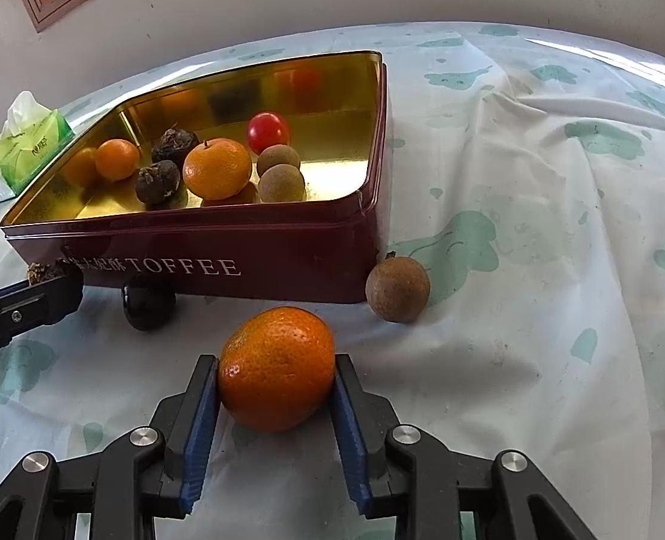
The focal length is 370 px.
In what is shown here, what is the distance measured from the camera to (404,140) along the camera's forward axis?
9.06 inches

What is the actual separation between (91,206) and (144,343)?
0.168 metres

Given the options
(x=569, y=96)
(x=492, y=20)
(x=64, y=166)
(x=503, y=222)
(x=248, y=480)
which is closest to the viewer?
(x=248, y=480)

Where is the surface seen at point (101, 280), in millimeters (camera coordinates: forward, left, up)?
(177, 127, -6)

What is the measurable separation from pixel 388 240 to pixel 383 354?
61mm

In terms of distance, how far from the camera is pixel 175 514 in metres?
0.060

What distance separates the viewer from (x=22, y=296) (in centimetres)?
12.0

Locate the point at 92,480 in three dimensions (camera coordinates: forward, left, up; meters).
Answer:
(0.058, 0.050, -0.047)

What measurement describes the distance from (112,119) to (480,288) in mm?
314

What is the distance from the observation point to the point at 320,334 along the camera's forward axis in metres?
0.111

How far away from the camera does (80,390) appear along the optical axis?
13.5 centimetres

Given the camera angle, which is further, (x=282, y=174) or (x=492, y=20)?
(x=492, y=20)

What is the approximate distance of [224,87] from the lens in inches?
10.29

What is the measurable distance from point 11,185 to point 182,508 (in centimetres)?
45.4

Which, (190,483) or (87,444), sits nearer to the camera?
(190,483)

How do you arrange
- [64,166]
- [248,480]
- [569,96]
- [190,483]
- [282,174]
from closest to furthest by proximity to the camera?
[190,483], [248,480], [282,174], [64,166], [569,96]

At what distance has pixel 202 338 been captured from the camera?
149 mm

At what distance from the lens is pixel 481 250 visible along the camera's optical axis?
152 mm

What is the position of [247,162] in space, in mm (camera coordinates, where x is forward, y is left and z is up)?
(205, 48, 63)

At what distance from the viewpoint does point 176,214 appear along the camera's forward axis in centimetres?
12.8

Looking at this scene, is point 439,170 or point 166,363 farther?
point 439,170

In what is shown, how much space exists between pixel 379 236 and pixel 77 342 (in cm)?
15.9

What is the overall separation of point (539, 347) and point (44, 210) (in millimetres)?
305
